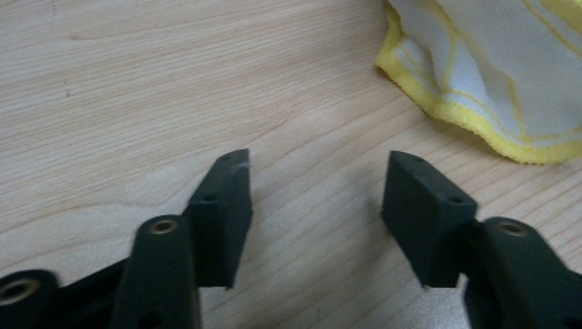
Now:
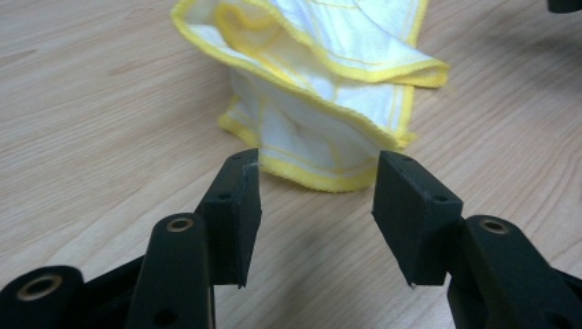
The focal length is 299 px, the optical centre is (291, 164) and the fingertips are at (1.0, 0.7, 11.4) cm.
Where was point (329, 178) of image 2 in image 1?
[516, 144]
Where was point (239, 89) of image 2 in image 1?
[414, 24]
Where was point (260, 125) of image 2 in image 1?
[449, 66]
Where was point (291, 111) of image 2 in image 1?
[495, 53]
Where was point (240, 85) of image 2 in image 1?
[418, 18]
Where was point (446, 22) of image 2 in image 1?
out of view
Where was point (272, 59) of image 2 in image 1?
out of view
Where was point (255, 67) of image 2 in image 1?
out of view
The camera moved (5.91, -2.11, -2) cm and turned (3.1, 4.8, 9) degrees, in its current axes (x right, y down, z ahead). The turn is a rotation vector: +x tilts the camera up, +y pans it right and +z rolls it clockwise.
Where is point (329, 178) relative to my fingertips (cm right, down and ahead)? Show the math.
Match in image 1: (516, 144)
Lens distortion: small
Without the rotation = (516, 144) rotated by (-3.1, -4.8, -9) degrees = (474, 130)
Shift in x = 474 - 329 = 145 px
Pixels from centre = 474 - 291 = 183 px
Depth = (focal length * move right - pixels from centre * move ahead) / shift = (299 * 5.91 - 183 * (-2)) / 145 = (1767.09 - (-366)) / 145 = 2133.09 / 145 = 14.7 cm
Right of the camera = (x - centre x) * depth / focal length = (329 - 291) * 14.7 / 299 = 1.9 cm
Down from the camera = (y - centre y) * depth / focal length = (178 - 164) * 14.7 / 299 = 0.7 cm
Offset = (right, down, depth) - fingertips = (1.9, 0.7, 14.7) - (1.0, 0.7, 11.4) = (0.9, 0.0, 3.3) cm
If I closed now, would that point be between the fingertips? no
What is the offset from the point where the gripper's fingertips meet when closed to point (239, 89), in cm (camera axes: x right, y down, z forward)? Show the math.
Match in image 1: (414, 24)
Lens distortion: small
Without the rotation = (414, 24) rotated by (-3.1, -4.8, -9) degrees = (362, 32)
Shift in x = 362 - 239 = 123 px
Pixels from centre = 362 - 291 = 71 px
Depth = (focal length * move right - pixels from centre * move ahead) / shift = (299 * 5.91 - 71 * (-2)) / 123 = (1767.09 - (-142)) / 123 = 1909.09 / 123 = 15.5 cm
Right of the camera = (x - centre x) * depth / focal length = (239 - 291) * 15.5 / 299 = -2.7 cm
Down from the camera = (y - centre y) * depth / focal length = (89 - 164) * 15.5 / 299 = -3.9 cm
Offset = (right, down, depth) - fingertips = (-2.7, -3.9, 15.5) - (1.0, 0.7, 11.4) = (-3.7, -4.6, 4.1) cm
If I closed now, would that point be between the fingertips? no
